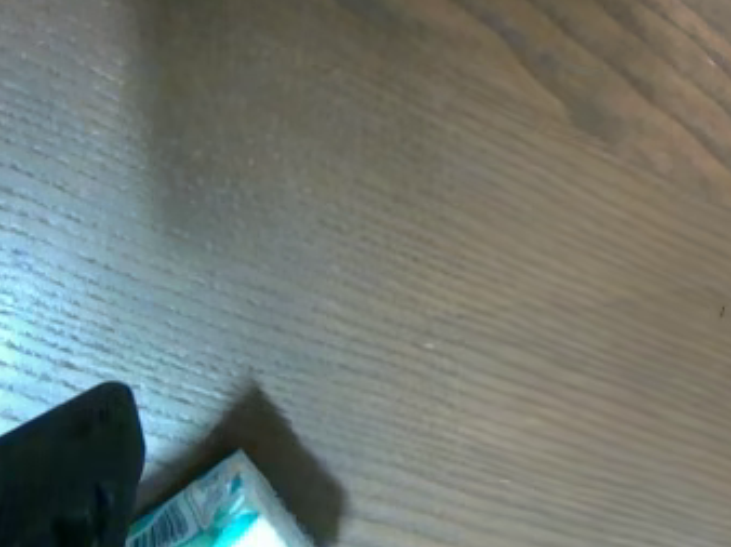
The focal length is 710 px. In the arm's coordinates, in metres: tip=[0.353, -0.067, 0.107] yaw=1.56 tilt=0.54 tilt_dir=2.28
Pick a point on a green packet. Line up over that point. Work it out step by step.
Green packet: at (221, 524)
Spot straight below the gripper: (298, 251)
Gap right in the picture ≈ -0.025 m
Gap up in the picture ≈ -0.063 m
Picture right, in the arm's axes = (cos(yaw), sin(yaw)) = (cos(1.56), sin(1.56)) = (0.011, 1.000)
Picture up, in the arm's axes = (-sin(yaw), cos(yaw)) = (-1.000, 0.011)
Move = gap right · picture right + gap up · picture up = -0.025 · (0.011, 1.000) + (-0.063) · (-1.000, 0.011) = (0.063, -0.026) m
Goal = tip + move = (0.353, -0.067) + (0.063, -0.026) = (0.416, -0.093) m
Distance to move = √(0.063² + (-0.026)²) = 0.068 m
Lined up before the move (within 0.02 m)? 0.068 ≥ 0.02, so no
